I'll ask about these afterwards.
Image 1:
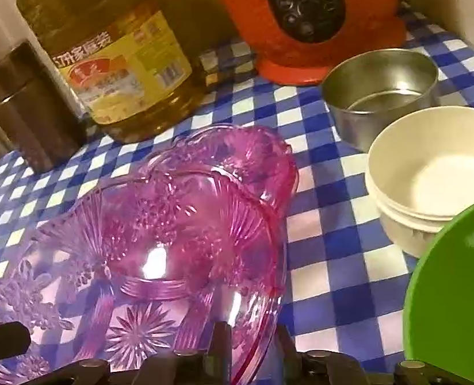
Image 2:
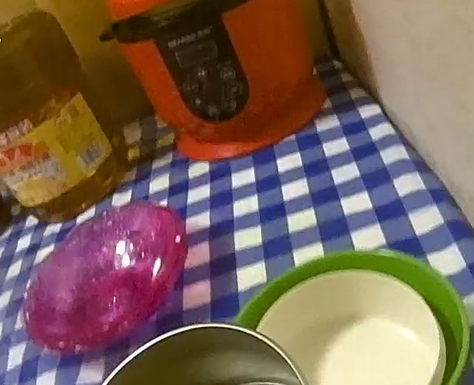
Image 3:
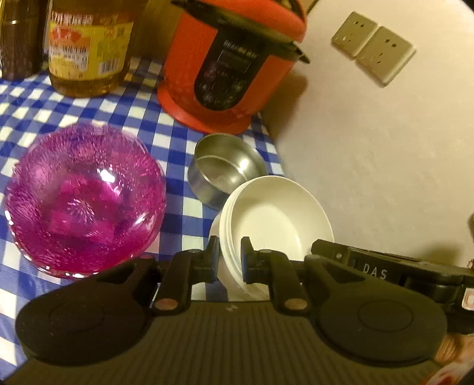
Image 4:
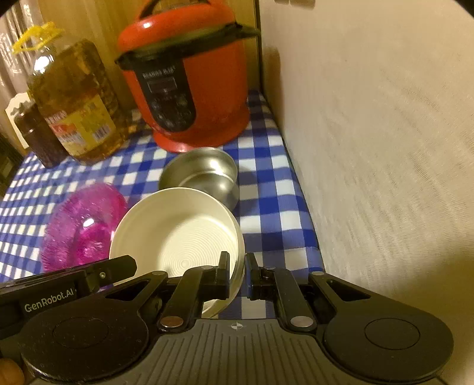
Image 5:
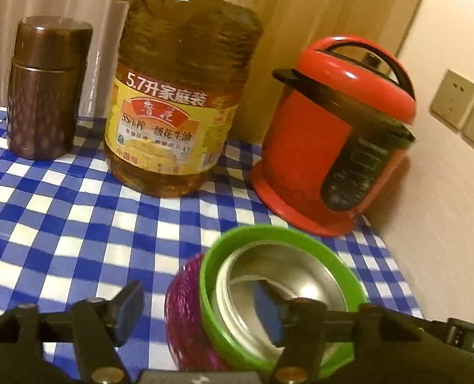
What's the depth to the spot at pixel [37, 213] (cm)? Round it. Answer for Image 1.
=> 55
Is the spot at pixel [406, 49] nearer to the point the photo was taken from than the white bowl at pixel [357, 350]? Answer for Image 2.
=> no
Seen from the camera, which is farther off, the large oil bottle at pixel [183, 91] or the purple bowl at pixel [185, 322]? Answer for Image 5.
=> large oil bottle
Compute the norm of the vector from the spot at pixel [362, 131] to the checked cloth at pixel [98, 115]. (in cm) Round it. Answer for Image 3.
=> 42
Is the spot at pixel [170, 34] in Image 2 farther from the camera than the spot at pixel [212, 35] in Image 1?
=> no
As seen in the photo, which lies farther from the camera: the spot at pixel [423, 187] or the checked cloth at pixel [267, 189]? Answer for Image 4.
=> checked cloth at pixel [267, 189]
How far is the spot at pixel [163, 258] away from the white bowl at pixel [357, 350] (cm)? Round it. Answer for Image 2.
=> 22
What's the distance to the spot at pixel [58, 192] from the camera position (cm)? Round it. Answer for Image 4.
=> 40
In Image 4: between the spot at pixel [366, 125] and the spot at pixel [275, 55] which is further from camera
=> spot at pixel [275, 55]
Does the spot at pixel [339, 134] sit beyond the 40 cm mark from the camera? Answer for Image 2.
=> yes
